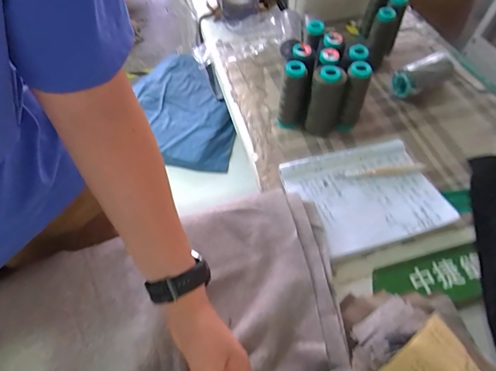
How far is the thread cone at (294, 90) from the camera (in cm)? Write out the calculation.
Edges: (298, 60), (288, 128)
Actual size ~ 11.1 cm
Size in pixels = sqrt((298 - 288)**2 + (128 - 60)**2) = 69 px
Focal length ~ 330 px
Depth = focal length * actual size / size in pixels = 330 * 11.1 / 69 = 53.1 cm
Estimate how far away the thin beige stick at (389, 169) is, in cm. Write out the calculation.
Edges: (343, 175), (425, 166)
Actual size ~ 12.5 cm
Size in pixels = sqrt((425 - 343)**2 + (175 - 166)**2) = 82 px
Depth = focal length * actual size / size in pixels = 330 * 12.5 / 82 = 50.3 cm
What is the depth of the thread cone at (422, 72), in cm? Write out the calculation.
Edges: (391, 88), (452, 62)
Actual size ~ 12.7 cm
Size in pixels = sqrt((452 - 391)**2 + (88 - 62)**2) = 66 px
Depth = focal length * actual size / size in pixels = 330 * 12.7 / 66 = 63.5 cm
